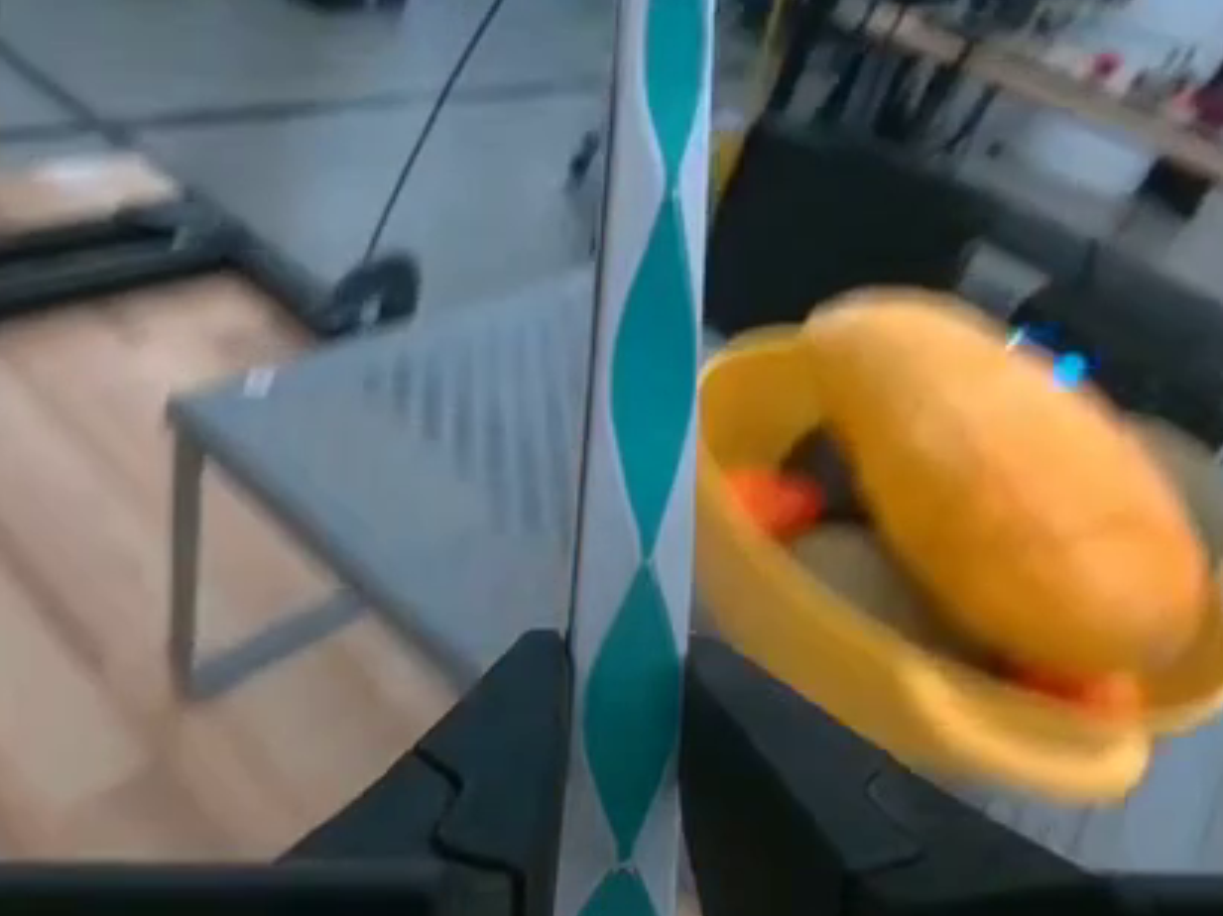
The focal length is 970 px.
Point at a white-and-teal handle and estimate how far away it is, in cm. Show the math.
Pixel: (617, 899)
Edge pixels: (583, 461), (690, 466)
Apparent size = √((690 − 583)² + (466 − 461)²) = 107 px
Actual size ≈ 1.1 cm
Distance = focal length × actual size ÷ apparent size = 970 × 1.1 ÷ 107 = 10.0 cm
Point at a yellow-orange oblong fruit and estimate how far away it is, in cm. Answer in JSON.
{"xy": [1019, 495], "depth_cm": 20.4}
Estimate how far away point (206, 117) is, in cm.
304.9
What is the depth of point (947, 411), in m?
0.221
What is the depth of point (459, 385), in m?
0.362
